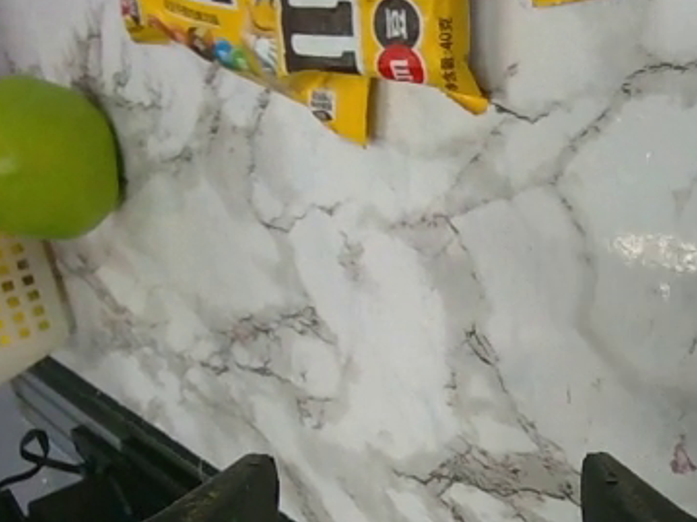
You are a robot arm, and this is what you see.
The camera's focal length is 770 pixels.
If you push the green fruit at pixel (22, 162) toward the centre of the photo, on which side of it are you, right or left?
left
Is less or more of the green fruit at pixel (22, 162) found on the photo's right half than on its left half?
less
